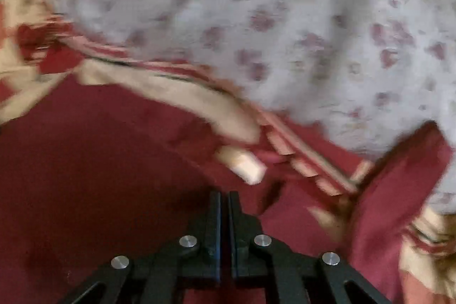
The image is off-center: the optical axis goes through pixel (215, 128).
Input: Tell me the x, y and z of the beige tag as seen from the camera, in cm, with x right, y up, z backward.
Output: (2.1, -1.9, -19.8)
